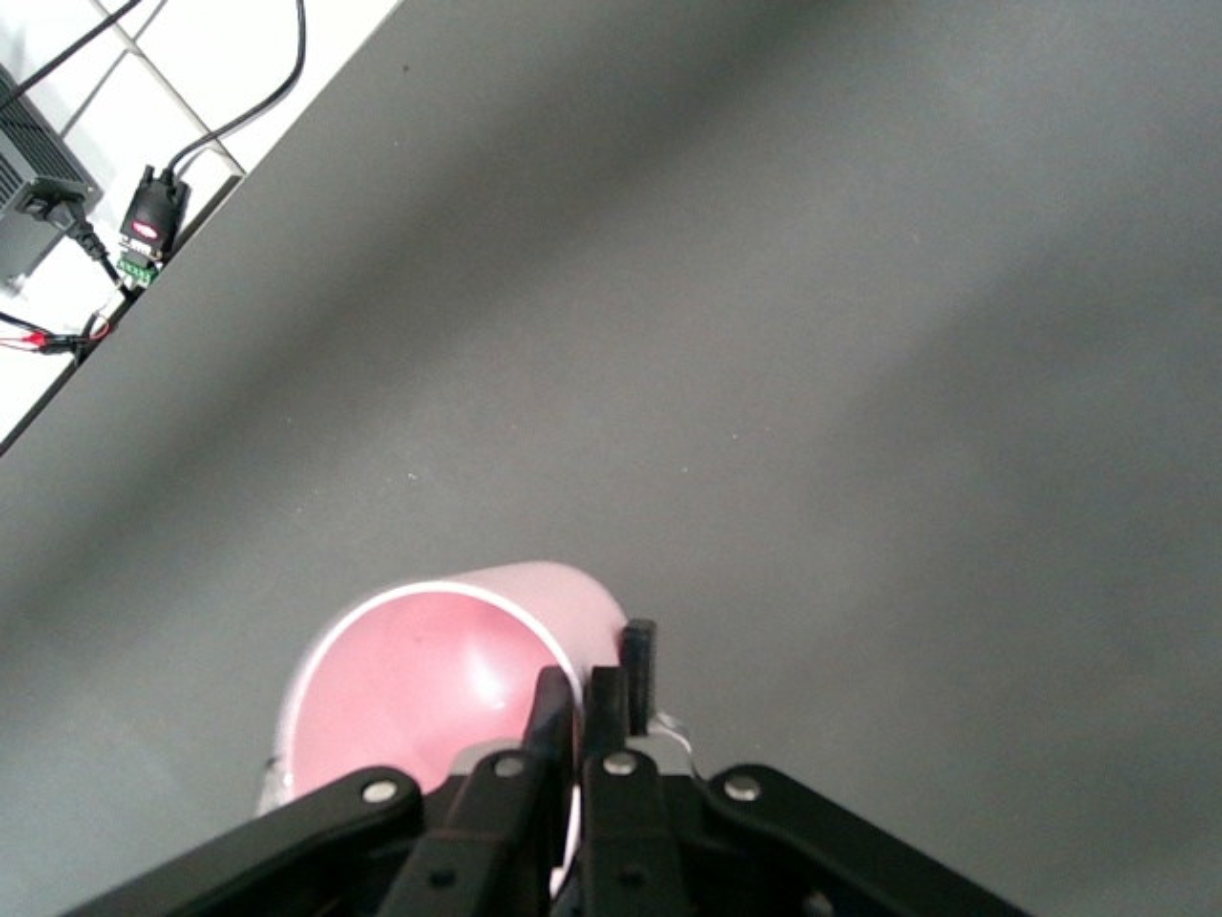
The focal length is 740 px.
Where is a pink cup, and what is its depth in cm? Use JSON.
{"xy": [417, 677], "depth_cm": 22.0}
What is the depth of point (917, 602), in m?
0.520
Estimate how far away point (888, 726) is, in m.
0.543
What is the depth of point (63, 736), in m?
0.685
